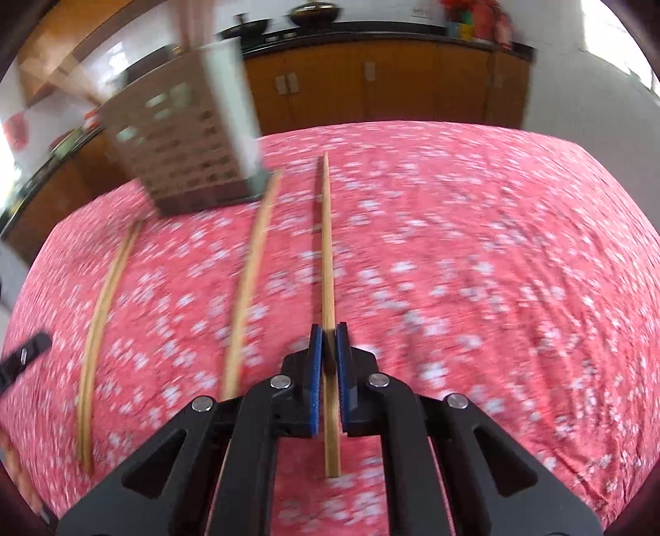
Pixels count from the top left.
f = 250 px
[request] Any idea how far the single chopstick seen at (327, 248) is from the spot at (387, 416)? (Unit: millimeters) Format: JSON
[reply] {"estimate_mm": 114}
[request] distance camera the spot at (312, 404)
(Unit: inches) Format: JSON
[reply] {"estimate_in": 2.8}
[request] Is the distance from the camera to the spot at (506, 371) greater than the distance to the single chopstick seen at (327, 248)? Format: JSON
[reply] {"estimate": false}
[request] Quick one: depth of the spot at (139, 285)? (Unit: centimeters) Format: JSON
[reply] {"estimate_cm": 16.5}
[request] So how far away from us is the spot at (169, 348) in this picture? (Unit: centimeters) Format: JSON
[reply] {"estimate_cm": 12.9}
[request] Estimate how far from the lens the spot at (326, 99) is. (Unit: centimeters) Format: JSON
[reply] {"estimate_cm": 106.1}
